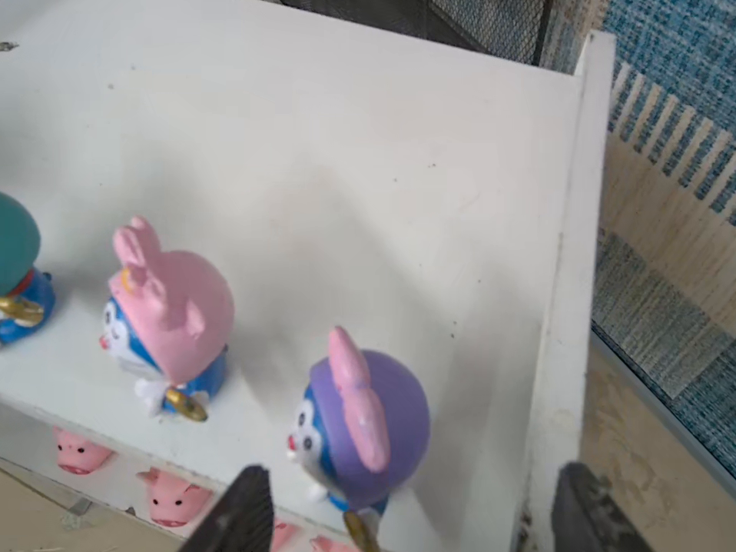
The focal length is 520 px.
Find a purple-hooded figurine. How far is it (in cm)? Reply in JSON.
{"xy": [358, 439], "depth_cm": 9.4}
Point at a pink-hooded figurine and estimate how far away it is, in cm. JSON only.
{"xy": [169, 311], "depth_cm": 10.7}
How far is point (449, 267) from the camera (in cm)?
17.3
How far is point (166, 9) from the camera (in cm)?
26.0
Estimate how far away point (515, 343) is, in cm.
15.7
